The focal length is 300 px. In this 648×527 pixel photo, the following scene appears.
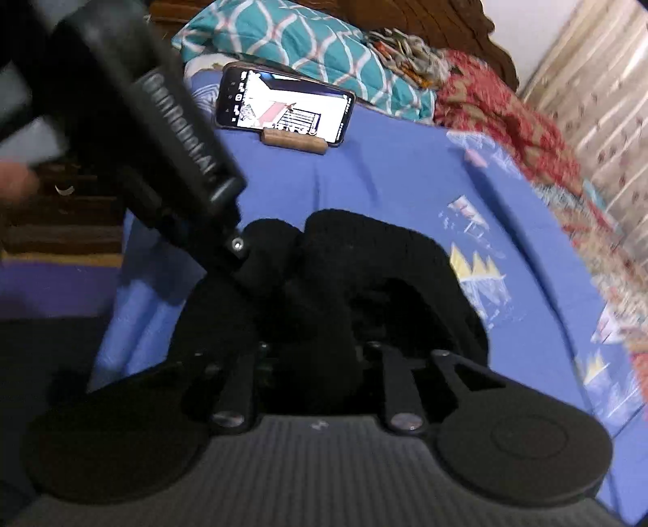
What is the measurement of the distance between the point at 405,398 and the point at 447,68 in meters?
0.949

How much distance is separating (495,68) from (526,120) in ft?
1.561

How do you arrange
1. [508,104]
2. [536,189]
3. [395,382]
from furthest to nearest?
1. [508,104]
2. [536,189]
3. [395,382]

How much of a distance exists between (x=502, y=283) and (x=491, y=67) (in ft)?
3.508

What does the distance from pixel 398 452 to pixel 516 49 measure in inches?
60.53

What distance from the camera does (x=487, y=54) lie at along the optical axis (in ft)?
2.752

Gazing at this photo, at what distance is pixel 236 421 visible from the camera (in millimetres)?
55

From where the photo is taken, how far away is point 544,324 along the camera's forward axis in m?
0.344

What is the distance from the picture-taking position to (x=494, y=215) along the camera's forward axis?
48.6cm

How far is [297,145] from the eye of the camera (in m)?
0.351

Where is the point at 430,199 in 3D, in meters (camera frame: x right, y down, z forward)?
(0.176, -0.098, 0.441)

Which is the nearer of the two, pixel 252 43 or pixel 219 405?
pixel 219 405

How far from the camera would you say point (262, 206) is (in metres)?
0.281

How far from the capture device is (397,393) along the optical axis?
66 mm

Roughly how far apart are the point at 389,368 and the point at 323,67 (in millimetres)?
598

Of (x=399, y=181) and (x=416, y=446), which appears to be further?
(x=399, y=181)

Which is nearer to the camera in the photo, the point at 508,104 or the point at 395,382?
the point at 395,382

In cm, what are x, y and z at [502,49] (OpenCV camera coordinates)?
(77.6, -88.8, 84.1)

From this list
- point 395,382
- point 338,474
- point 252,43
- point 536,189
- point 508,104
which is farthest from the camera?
point 508,104

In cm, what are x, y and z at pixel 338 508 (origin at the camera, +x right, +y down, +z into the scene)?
(0.3, 3.7, 3.4)

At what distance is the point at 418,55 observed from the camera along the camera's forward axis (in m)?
0.624

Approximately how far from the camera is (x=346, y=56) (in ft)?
1.719

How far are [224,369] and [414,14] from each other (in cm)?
106.1
